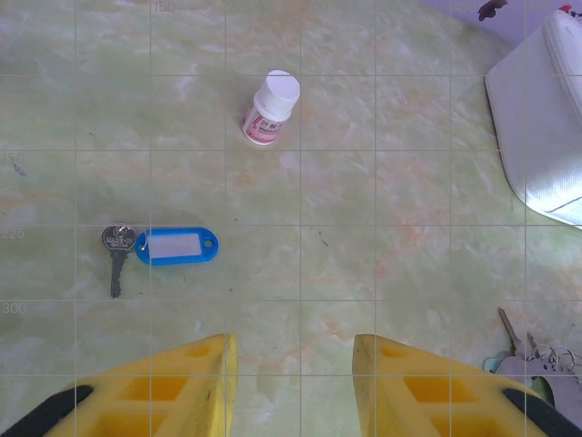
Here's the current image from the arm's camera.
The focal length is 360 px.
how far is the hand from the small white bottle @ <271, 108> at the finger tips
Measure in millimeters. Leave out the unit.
178

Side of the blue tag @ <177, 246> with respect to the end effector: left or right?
left

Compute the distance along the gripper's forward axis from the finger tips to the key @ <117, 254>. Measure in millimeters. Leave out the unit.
92

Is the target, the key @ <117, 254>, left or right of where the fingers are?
left

